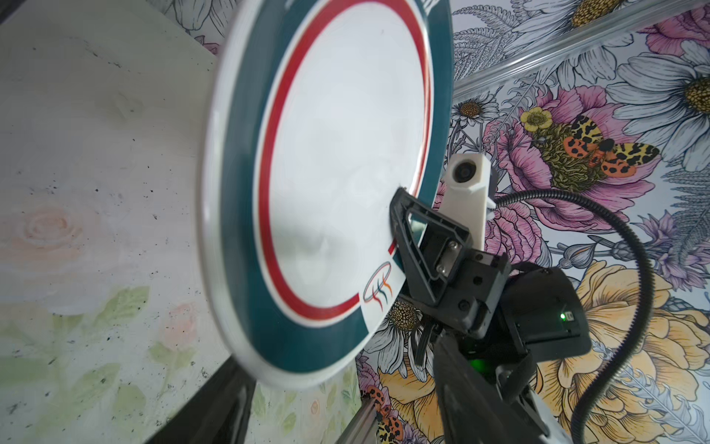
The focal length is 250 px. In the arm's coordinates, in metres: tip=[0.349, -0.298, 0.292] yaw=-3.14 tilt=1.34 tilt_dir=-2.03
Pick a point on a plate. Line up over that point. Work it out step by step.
Plate: pixel (331, 107)
Spot straight below the gripper: (35, 379)
Offset right in the image ≈ -0.046 m (measured in the arm's xy plane; from this camera angle, the point appears right of the landing spot)
Offset up in the image ≈ 0.074 m
Image right, in the arm's axes = (cos(yaw), sin(yaw)) = (cos(-3.14), sin(-3.14)) = (-1.000, -0.002)
Image up, in the arm's axes = (-sin(yaw), cos(yaw)) = (0.002, -1.000)
Move = offset right · image right + offset up · image up = -0.046 · (-1.000, -0.002) + 0.074 · (0.002, -1.000) = (0.046, -0.074) m
Target = tip + move = (0.349, -0.298) + (0.046, -0.074) = (0.395, -0.372) m
Length of the move = √(0.046² + (-0.074)²) = 0.087 m
Lined up before moving (within 0.02 m)? 0.087 ≥ 0.02, so no
